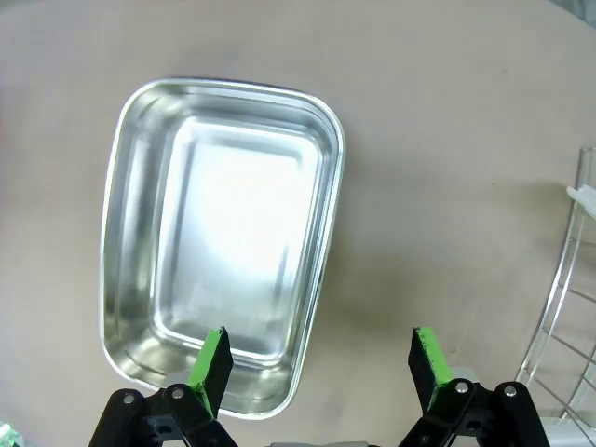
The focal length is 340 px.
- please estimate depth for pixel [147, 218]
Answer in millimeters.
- Close to 209 millimeters.
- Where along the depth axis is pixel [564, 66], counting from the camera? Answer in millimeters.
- I'd say 186 millimeters.
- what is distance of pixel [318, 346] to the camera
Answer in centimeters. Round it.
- I'd estimate 23 centimeters.
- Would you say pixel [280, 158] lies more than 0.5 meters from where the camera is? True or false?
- false
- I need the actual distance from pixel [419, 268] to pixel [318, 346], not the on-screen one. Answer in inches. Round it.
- Just about 3 inches.
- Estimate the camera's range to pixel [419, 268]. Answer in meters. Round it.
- I'd say 0.21 meters.
